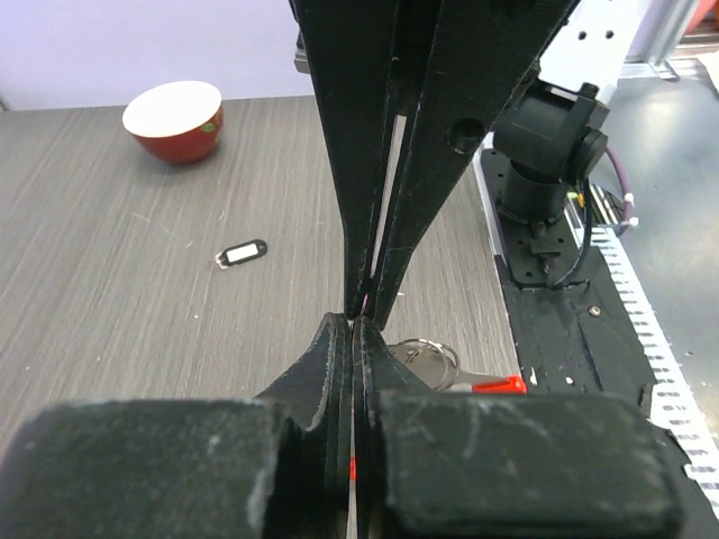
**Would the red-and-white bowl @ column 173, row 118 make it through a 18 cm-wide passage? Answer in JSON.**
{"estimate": true}

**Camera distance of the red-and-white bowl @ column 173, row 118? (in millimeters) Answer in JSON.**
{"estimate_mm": 552}

